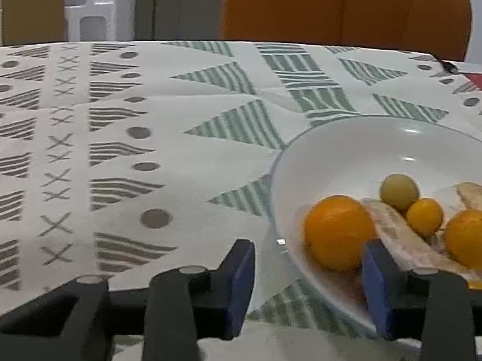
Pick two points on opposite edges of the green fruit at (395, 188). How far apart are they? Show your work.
Actual span ≈ 2.6 cm
Edges: (383, 181), (416, 201)
Apparent span = √((416 − 383)² + (201 − 181)²) = 39 px
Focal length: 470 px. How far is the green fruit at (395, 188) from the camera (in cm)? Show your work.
Distance = focal length × actual span ÷ apparent span = 470 × 2.6 ÷ 39 = 31.3 cm
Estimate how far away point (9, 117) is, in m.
0.33
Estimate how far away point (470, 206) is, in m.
0.30
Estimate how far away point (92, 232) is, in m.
0.25
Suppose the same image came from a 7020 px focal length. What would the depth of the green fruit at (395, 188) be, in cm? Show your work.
Distance = focal length × actual span ÷ apparent span = 7020 × 2.6 ÷ 39 = 468.0 cm
